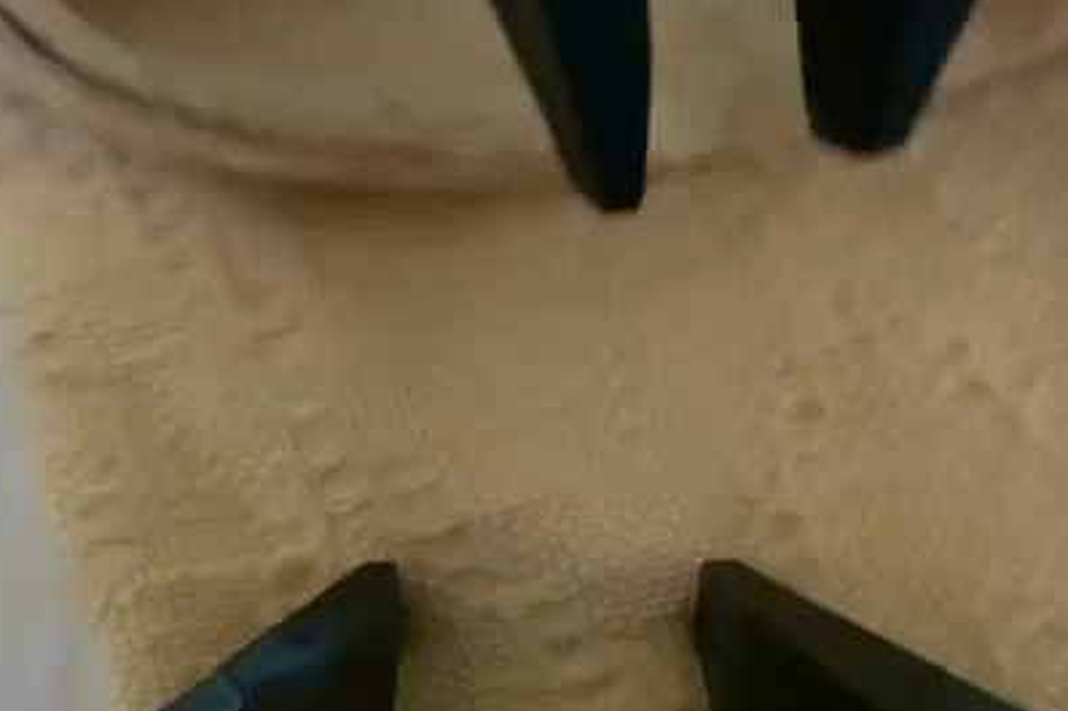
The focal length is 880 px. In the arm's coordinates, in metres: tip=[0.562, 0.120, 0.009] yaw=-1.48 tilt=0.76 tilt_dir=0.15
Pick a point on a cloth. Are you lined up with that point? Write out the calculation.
Cloth: at (932, 376)
Spot straight below the gripper: (557, 613)
Gap right in the picture ≈ 0.051 m
Gap up in the picture ≈ 0.031 m
Picture right, in the arm's axes = (cos(yaw), sin(yaw)) = (cos(-1.48), sin(-1.48)) = (0.091, -0.996)
Picture up, in the arm's axes = (-sin(yaw), cos(yaw)) = (0.996, 0.091)
Move = gap right · picture right + gap up · picture up = 0.051 · (0.091, -0.996) + 0.031 · (0.996, 0.091) = (0.036, -0.048) m
Target = tip + move = (0.562, 0.120) + (0.036, -0.048) = (0.598, 0.072) m
Distance to move = √(0.036² + (-0.048)²) = 0.060 m
Lined up (within 0.02 m)? 0.060 ≥ 0.02, so no
